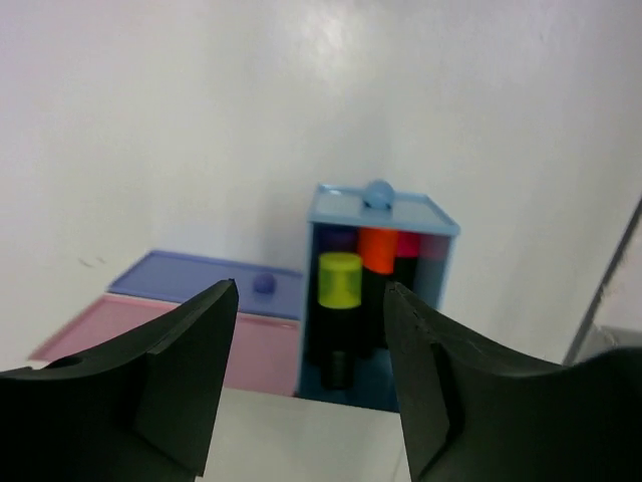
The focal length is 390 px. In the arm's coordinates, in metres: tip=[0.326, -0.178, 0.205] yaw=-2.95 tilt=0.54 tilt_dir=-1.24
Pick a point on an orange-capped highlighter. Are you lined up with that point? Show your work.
Orange-capped highlighter: at (377, 241)
Where the gripper would land: (333, 187)
Offset right in the picture ≈ 0.031 m
Offset up in the picture ≈ -0.011 m
Picture right, in the arm's axes = (cos(yaw), sin(yaw)) = (cos(-2.95), sin(-2.95)) = (-0.982, -0.190)
Picture up, in the arm's axes = (-sin(yaw), cos(yaw)) = (0.190, -0.982)
Move = offset right * picture right + offset up * picture up = 0.031 * (-0.982, -0.190) + (-0.011) * (0.190, -0.982) = (-0.033, 0.005) m
New position = tip + move = (0.326, -0.178) + (-0.033, 0.005) = (0.293, -0.173) m
Distance to move = sqrt((-0.033)^2 + 0.005^2) = 0.033 m
Lined up (within 0.02 m)? 0.033 >= 0.02, so no
